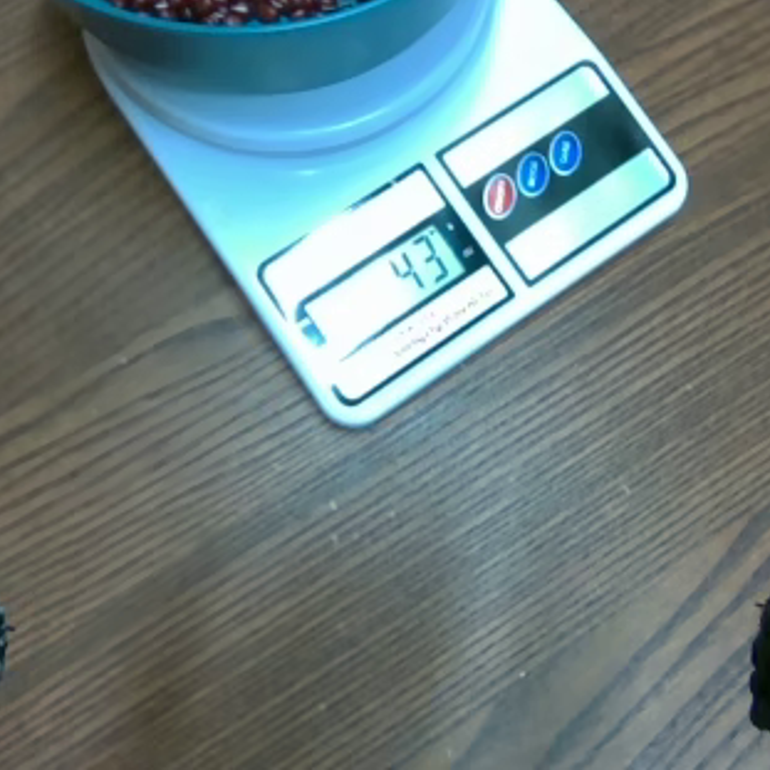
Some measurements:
(1) Width across the display @ [404, 276], please. (Unit: inches)
Solution: 0.8 inches
(2) Distance between the display @ [404, 276] and the scale @ [409, 196] please
A) 1.1 inches B) 1.9 inches
Solution: A
(3) how long the display @ [404, 276] is?
A) 2.0 inches B) 1.1 inches
Solution: A
(4) What's the distance from my viewpoint to the display @ [404, 276]?
A) 16.5 inches B) 10.5 inches
Solution: B
